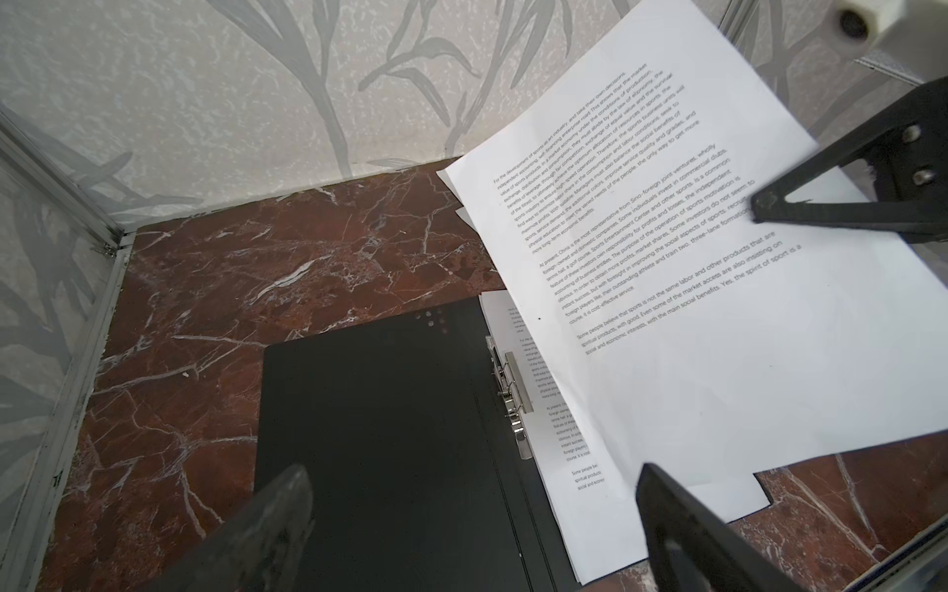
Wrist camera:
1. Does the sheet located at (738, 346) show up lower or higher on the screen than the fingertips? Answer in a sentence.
In the photo, the sheet located at (738, 346) appears higher than the fingertips.
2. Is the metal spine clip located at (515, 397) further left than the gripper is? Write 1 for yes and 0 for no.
0
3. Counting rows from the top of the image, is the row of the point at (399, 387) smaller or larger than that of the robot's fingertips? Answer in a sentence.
The row number is smaller for the point at (399, 387).
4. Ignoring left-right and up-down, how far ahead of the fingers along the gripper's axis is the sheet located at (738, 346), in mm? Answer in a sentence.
The fingertips would come level with the sheet located at (738, 346) after a forward move of 108 mm.
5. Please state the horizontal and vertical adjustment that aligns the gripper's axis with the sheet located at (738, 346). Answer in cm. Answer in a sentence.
In the gripper's own frame, pointing the fingers straight at the sheet located at (738, 346) calls for a shift of 16.8 cm to the right and 3.2 cm down.
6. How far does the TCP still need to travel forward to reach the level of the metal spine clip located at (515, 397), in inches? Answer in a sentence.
Measured along the approach axis, the fingertips are short of the metal spine clip located at (515, 397) by 8.9 in.
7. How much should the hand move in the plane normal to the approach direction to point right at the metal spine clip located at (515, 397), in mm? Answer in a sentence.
The in-plane displacement from the gripper axis to the metal spine clip located at (515, 397) amounts to 52 mm to the right and 179 mm down.
